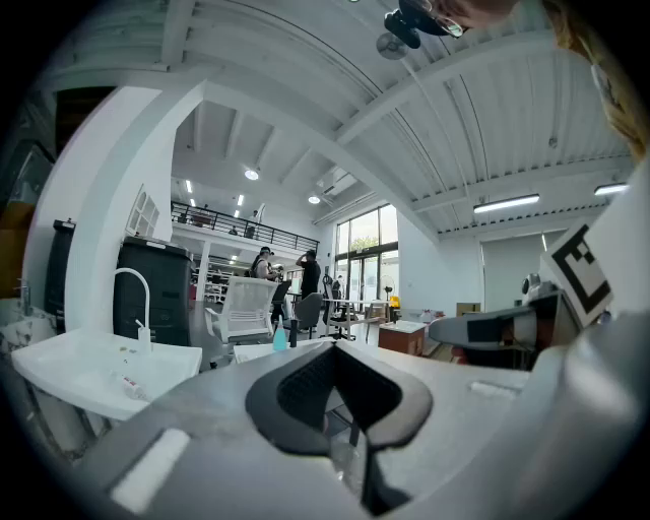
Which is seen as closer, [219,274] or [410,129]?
[410,129]

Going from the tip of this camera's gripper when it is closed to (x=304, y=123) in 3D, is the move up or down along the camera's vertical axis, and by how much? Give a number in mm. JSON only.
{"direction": "up", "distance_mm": 1356}

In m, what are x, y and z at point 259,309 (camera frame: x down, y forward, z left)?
(0.429, 1.290, 0.619)

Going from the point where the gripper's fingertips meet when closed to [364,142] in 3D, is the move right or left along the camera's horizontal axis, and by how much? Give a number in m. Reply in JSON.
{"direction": "right", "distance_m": 0.418}

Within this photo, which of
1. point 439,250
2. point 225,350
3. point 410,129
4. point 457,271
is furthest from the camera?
point 439,250

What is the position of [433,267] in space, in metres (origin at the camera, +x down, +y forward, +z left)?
(0.151, 3.689, -2.859)

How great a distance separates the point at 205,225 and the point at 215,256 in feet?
4.201

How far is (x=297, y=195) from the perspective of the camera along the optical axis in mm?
6753

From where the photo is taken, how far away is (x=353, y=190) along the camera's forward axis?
5553 millimetres

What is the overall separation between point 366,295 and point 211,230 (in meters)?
6.083

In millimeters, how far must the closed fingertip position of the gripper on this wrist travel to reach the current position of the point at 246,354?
782

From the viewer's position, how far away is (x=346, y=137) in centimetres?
131.0

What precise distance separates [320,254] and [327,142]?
19.732 feet

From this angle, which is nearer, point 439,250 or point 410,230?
point 439,250

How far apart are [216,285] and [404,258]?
6.362 m

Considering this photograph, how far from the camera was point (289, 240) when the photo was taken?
6.713 metres

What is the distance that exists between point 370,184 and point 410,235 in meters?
3.040

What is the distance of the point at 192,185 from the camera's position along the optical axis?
4313 millimetres

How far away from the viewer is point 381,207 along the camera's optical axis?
5365 mm

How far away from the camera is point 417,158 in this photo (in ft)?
5.232

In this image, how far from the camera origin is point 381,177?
1850 millimetres

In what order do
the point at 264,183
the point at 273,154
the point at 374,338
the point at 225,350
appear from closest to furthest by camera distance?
the point at 225,350, the point at 374,338, the point at 273,154, the point at 264,183

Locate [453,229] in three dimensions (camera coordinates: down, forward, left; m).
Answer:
(-0.860, 3.281, -3.258)

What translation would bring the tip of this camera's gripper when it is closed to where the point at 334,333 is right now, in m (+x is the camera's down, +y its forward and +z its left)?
(1.186, 2.392, -0.109)

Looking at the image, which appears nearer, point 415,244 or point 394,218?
point 415,244

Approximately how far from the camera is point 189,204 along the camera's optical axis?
14.325ft

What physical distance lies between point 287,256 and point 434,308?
5.537m
